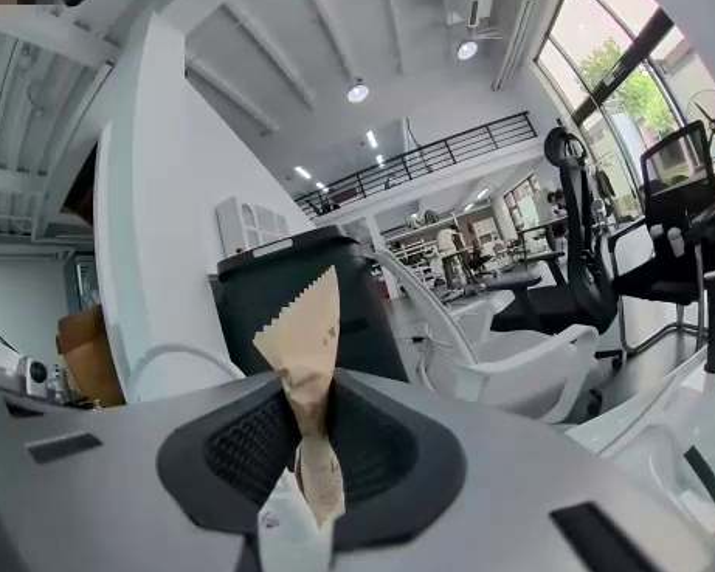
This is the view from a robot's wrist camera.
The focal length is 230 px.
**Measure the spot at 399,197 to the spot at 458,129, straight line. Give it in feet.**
7.0 feet

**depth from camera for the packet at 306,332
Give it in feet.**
0.3 feet

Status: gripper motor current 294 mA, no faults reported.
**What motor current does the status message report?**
The reported motor current is 294 mA.

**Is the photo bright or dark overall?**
It is bright, with daylight from tall windows and ceiling lights switched on.

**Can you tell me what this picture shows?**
A gripper with dark jaws holds a tan paper packet with a zigzag edge, with chairs, a large black bin-like container and a railed upper level in the background.

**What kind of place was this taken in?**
A large, open office or workshop

